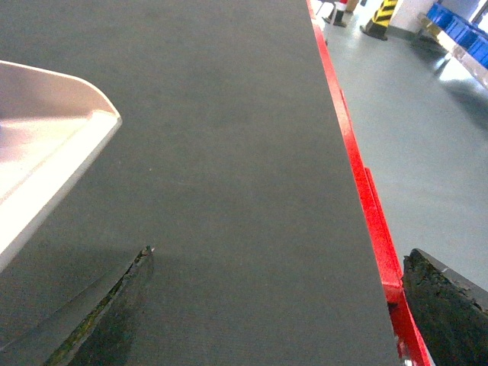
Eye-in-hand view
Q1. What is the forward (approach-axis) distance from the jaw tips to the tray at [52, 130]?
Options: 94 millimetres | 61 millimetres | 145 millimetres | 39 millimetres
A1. 145 millimetres

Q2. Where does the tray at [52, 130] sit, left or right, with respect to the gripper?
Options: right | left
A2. left

